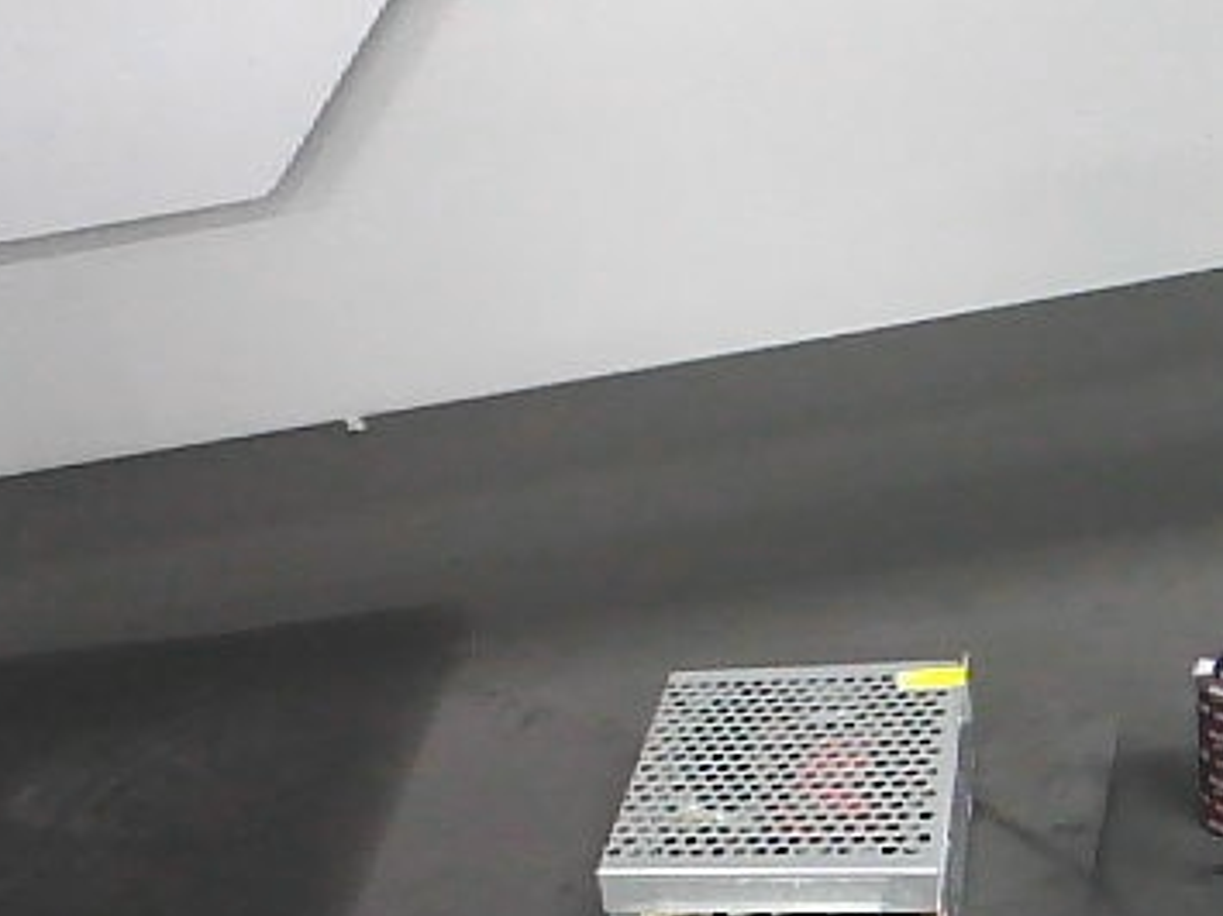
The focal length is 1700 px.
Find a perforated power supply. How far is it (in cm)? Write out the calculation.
Location: (783, 852)
Edge pixels: (611, 840), (962, 840)
Size in pixels = 962 - 611 = 351 px
Real size ≈ 9.9 cm
Distance from the camera = focal length * real size / size in pixels = 1700 * 9.9 / 351 = 47.9 cm
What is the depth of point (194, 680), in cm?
69.6
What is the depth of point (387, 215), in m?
0.880
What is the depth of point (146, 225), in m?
0.872
